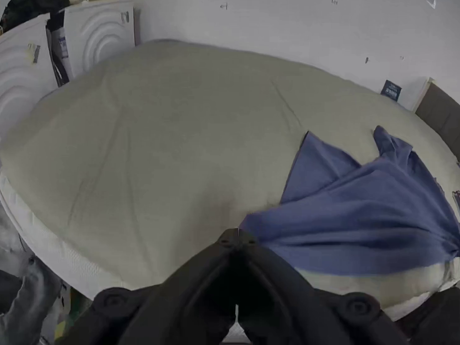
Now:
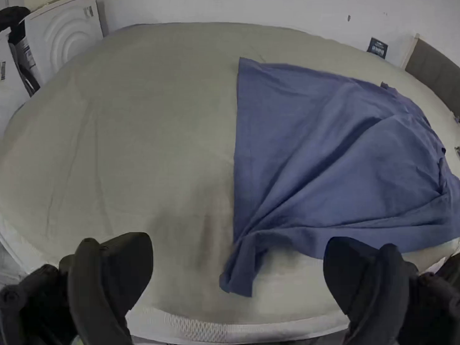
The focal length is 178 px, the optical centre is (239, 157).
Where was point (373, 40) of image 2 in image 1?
[387, 82]
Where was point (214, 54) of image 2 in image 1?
[240, 86]
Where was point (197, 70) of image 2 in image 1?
[224, 101]
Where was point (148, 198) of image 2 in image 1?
[175, 210]
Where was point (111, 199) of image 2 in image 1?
[140, 205]
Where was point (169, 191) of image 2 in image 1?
[194, 207]
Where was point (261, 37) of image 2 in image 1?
[283, 73]
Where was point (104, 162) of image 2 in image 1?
[136, 171]
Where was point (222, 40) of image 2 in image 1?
[248, 72]
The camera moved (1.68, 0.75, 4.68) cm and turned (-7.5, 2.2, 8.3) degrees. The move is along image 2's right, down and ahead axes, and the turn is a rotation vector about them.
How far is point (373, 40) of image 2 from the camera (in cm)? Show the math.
In image 1: (387, 82)
Lens distortion: too large to triangulate
Estimated depth: about 81.5 cm
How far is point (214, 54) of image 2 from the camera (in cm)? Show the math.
In image 1: (240, 86)
Lens distortion: too large to triangulate
Estimated depth: about 42.0 cm
